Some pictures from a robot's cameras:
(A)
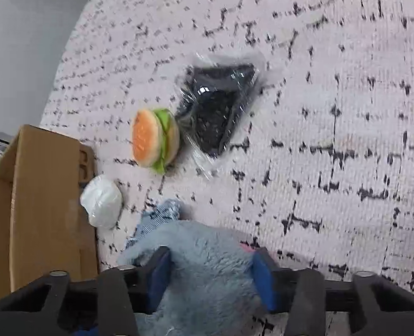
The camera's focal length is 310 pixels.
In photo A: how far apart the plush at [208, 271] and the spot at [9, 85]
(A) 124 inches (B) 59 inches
(B)

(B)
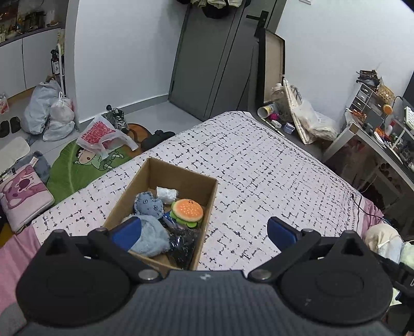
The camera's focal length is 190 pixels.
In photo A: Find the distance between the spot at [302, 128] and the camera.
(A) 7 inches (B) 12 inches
(A)

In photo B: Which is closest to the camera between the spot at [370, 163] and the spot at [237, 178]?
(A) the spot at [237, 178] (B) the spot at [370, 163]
(A)

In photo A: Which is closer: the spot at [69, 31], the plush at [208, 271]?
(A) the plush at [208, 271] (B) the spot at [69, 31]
(A)

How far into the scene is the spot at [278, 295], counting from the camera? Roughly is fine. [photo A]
4 inches

